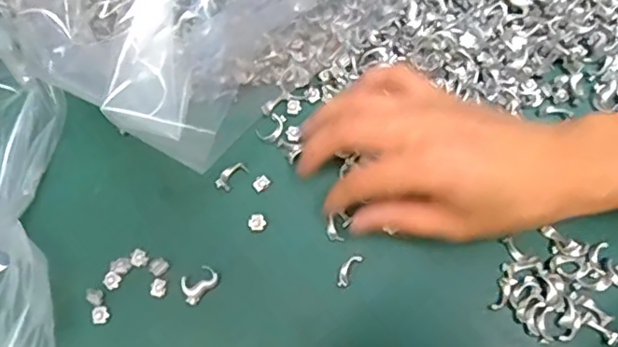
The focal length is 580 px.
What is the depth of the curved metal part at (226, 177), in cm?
33.8
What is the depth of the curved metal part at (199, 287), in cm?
32.1
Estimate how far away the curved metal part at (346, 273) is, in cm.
32.0
